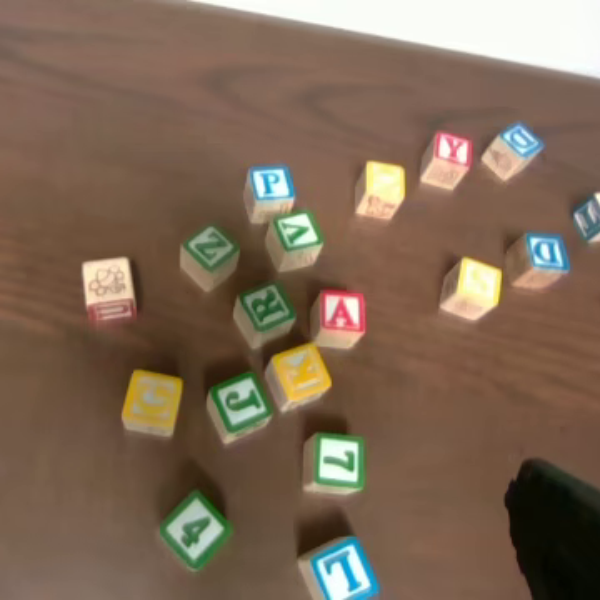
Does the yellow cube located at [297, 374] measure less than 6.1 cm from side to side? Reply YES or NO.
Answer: YES.
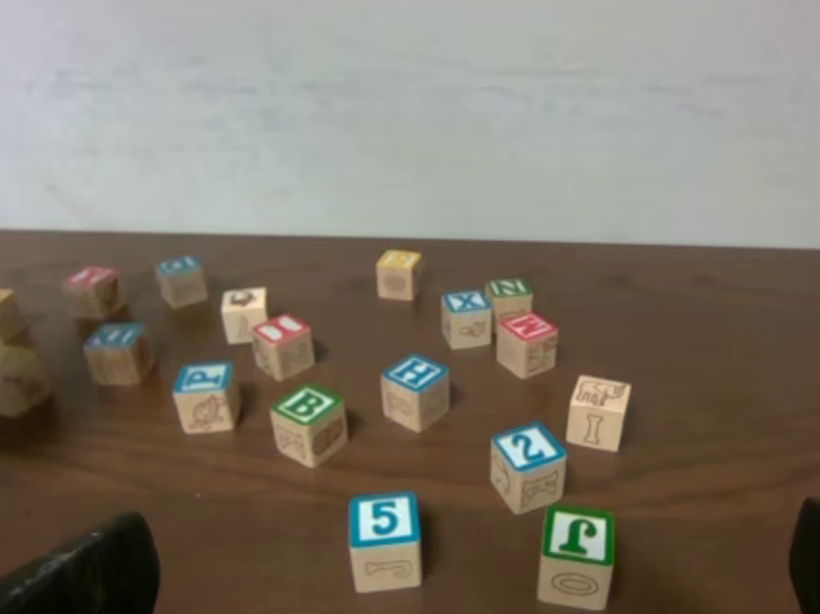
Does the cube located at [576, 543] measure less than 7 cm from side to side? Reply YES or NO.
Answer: YES.
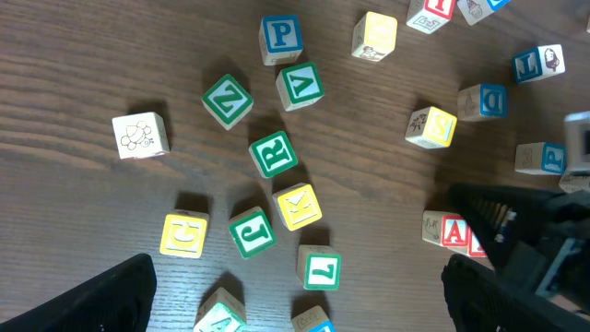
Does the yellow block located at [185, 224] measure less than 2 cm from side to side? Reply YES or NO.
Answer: NO.
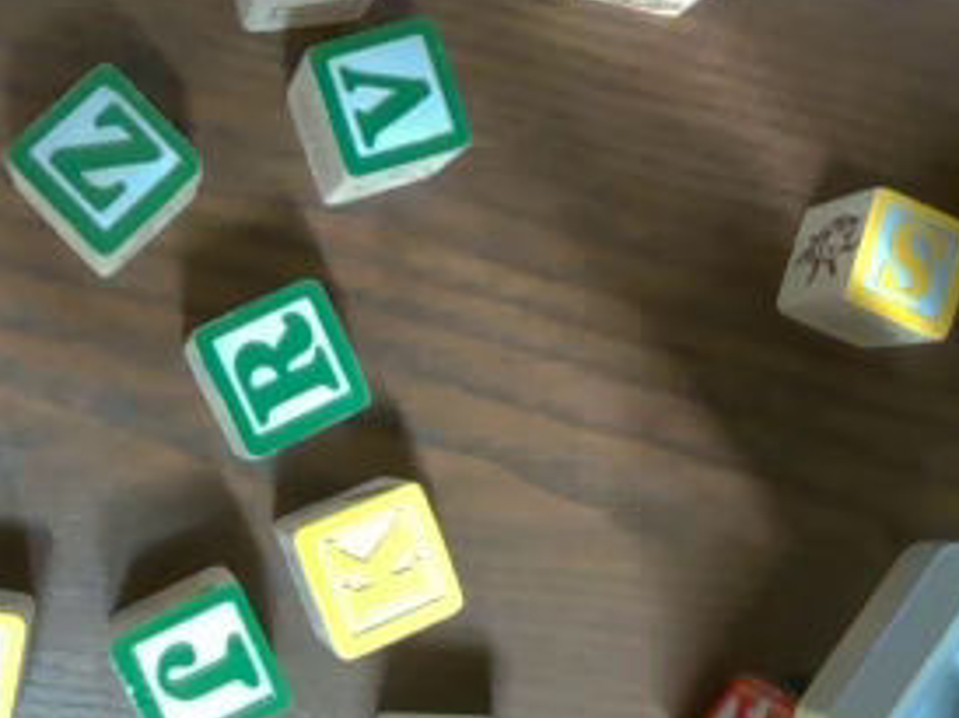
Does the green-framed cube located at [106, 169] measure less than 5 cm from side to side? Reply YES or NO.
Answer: YES.
